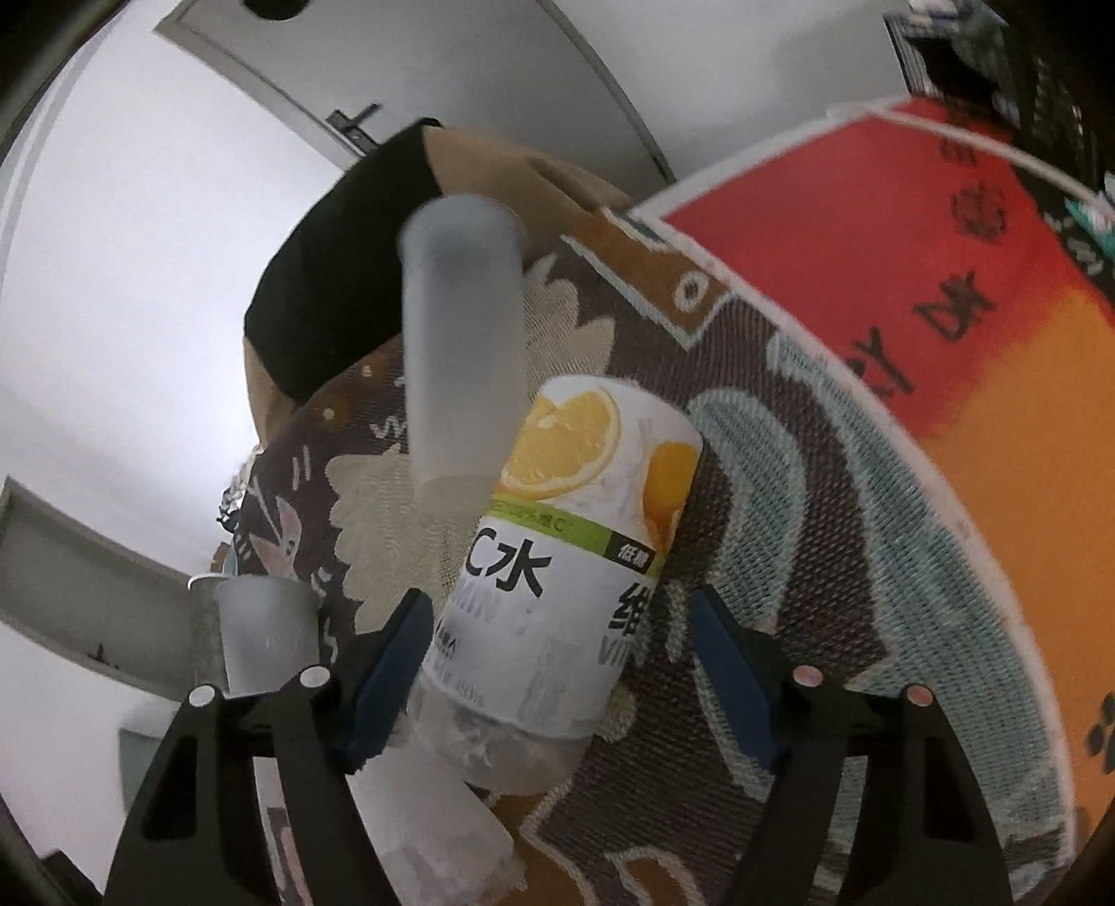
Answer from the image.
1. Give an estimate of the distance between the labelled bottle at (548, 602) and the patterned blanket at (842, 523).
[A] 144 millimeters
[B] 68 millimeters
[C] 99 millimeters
[C]
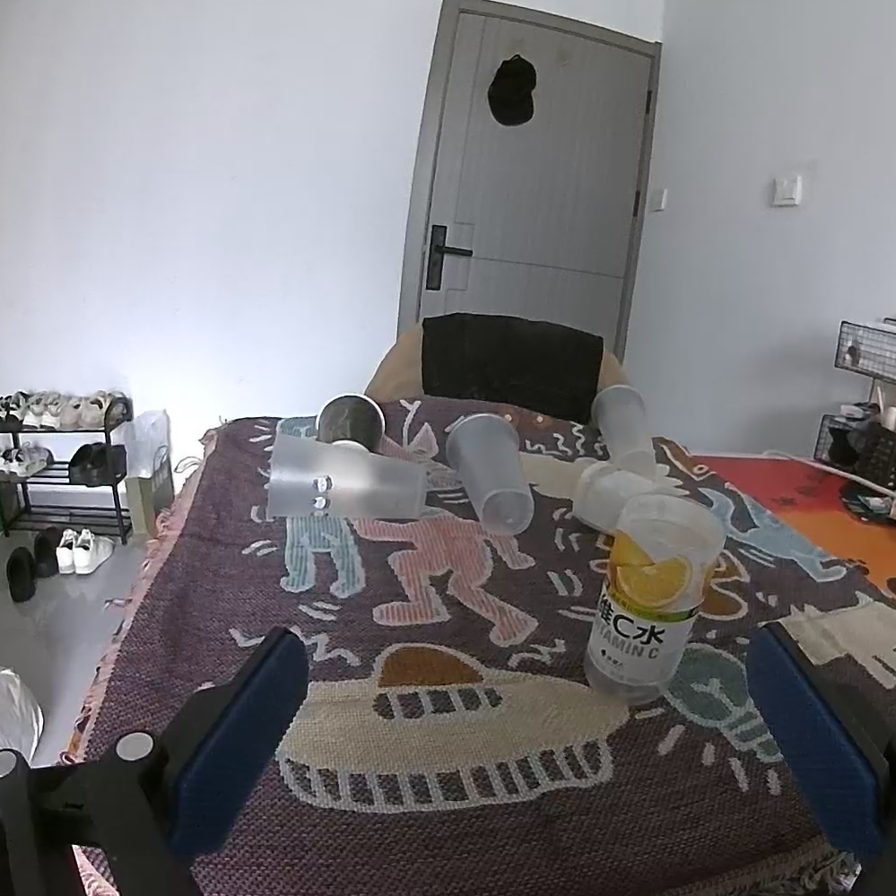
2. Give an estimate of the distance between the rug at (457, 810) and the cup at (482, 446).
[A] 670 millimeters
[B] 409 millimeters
[B]
